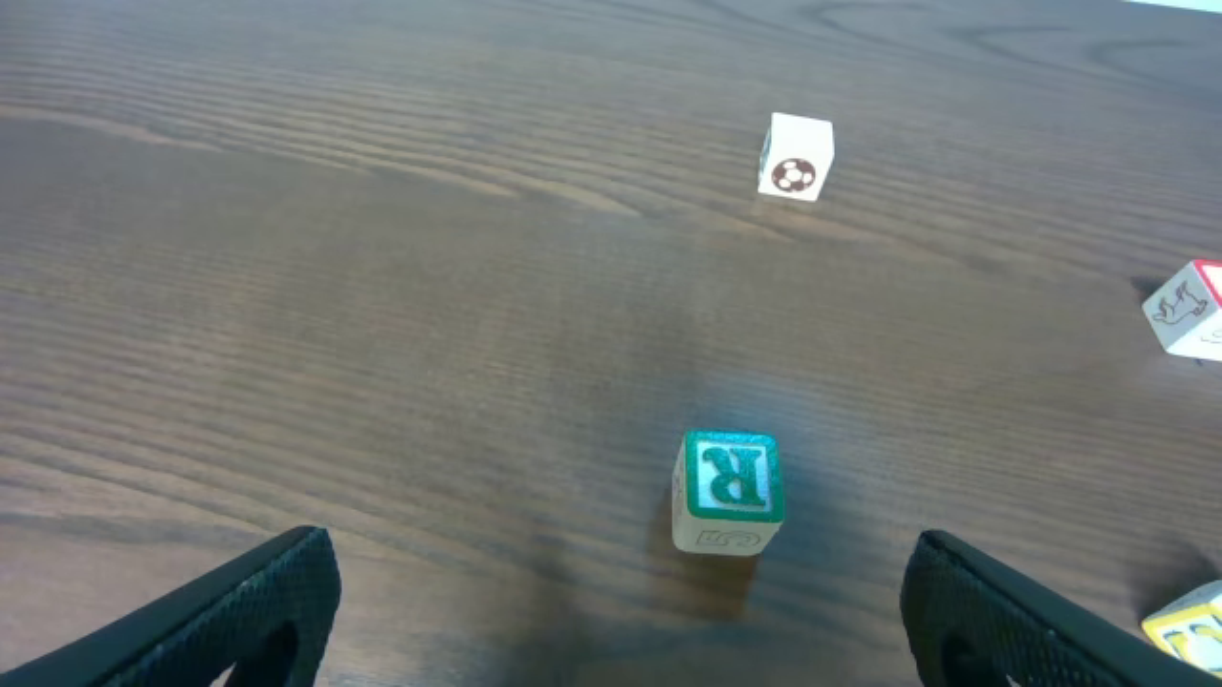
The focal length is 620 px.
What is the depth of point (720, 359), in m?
0.26
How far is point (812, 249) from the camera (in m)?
0.30
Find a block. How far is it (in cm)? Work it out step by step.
Pixel: (799, 145)
Edge pixels: (790, 196), (803, 119)
Span in pixels = √((803 - 790)² + (196 - 119)²) = 78 px
Physical span ≈ 3.8 cm
Depth = focal length × physical span / span in pixels = 620 × 3.8 / 78 = 30.2 cm
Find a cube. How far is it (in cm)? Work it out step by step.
Pixel: (728, 485)
Edge pixels: (728, 432), (728, 554)
Span in pixels = 554 - 432 = 122 px
Physical span ≈ 4.0 cm
Depth = focal length × physical span / span in pixels = 620 × 4.0 / 122 = 20.3 cm
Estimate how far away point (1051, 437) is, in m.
0.24
